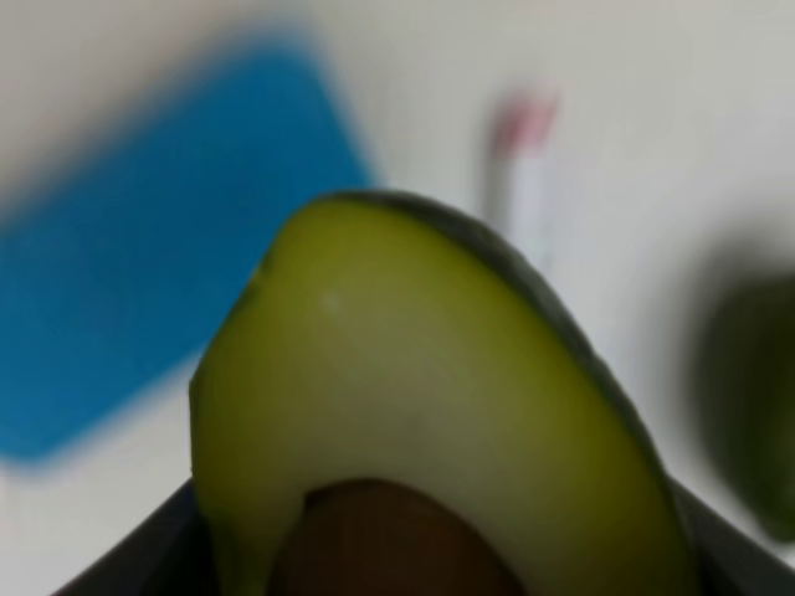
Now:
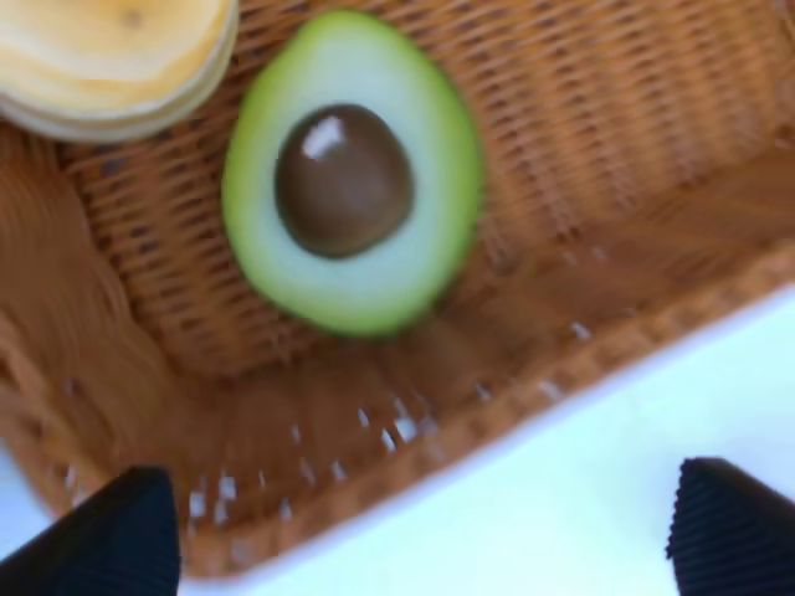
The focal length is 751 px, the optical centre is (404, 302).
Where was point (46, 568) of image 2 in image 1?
on the gripper
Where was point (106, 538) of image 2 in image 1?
on the gripper
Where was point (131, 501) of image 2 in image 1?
on the gripper
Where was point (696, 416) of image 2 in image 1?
out of view
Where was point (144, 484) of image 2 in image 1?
on the gripper
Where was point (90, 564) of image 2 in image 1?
on the gripper
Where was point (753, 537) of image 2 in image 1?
on the gripper
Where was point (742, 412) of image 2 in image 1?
out of view
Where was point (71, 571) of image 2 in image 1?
on the gripper
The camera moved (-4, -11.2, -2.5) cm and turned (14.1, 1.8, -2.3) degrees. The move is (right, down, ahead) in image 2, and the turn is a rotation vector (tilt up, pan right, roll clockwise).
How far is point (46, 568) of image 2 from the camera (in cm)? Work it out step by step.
Same point in image 1: it moves with the camera, so can't triangulate
Estimated depth ~ 8.8 cm
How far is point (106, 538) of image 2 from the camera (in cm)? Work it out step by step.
Same point in image 1: it moves with the camera, so can't triangulate
Estimated depth ~ 9.5 cm
